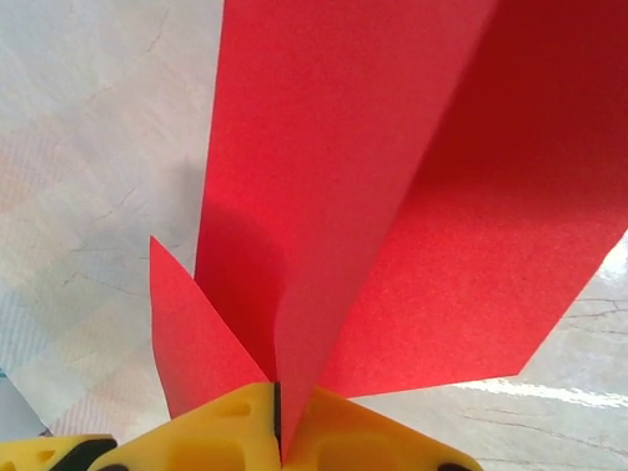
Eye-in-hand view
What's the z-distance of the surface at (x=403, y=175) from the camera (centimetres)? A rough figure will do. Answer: 10cm
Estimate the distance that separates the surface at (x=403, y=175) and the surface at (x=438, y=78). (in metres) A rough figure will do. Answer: 0.02m
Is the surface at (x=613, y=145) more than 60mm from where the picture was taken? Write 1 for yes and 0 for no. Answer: 1
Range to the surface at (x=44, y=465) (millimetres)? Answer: 145mm
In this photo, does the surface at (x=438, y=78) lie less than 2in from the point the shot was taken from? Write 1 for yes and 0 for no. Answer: 0
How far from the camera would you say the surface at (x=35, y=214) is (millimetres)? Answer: 239mm
